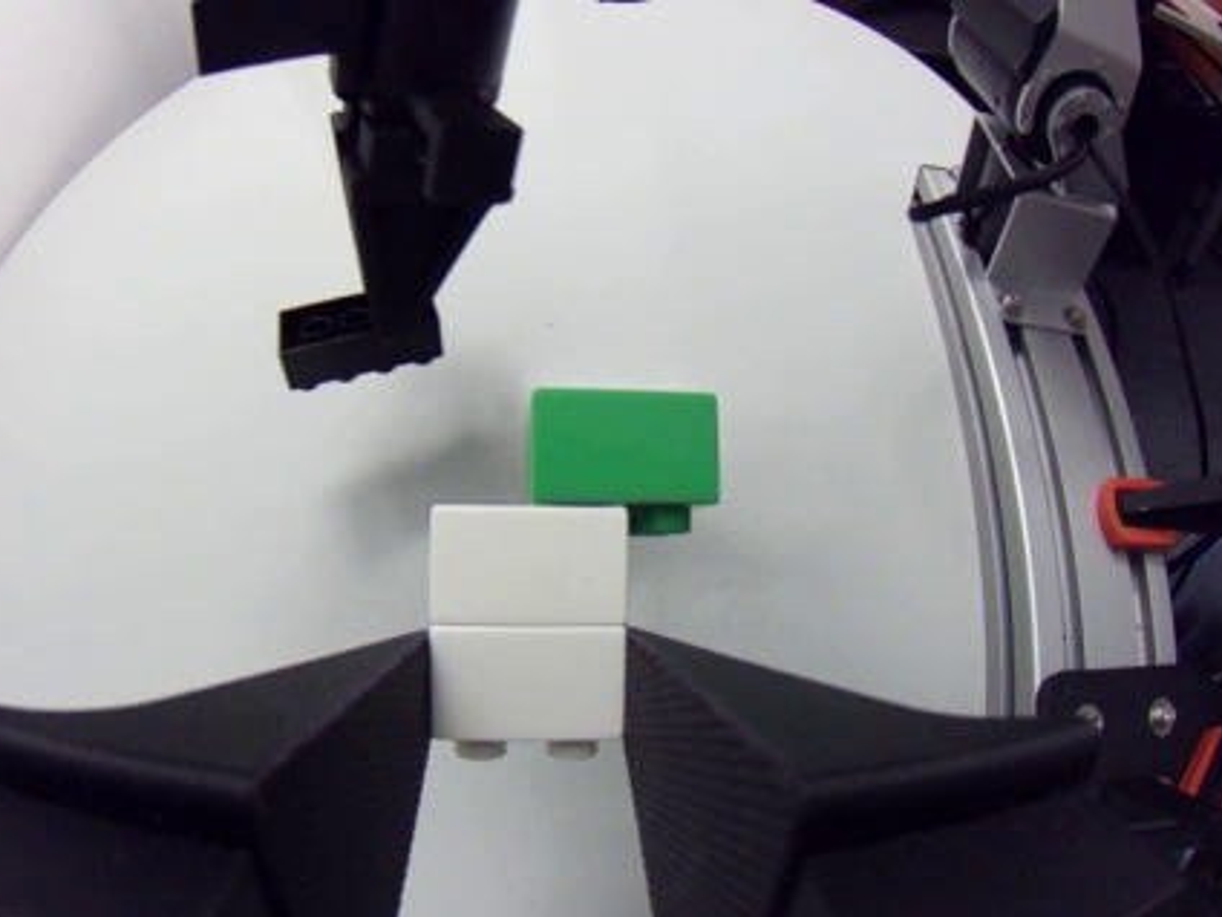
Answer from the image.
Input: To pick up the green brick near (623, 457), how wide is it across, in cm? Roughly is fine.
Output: That'd be about 2cm.
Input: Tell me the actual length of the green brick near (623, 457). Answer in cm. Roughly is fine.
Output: 3cm, roughly.
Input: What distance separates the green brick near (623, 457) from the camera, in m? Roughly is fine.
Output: The camera is 0.11m from the green brick near (623, 457).
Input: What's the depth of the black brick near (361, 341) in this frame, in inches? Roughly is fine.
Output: Estimated at 9in.
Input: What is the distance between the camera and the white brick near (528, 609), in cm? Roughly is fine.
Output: Depth: 10cm.
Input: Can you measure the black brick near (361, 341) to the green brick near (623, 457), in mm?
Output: I'd say 154mm.
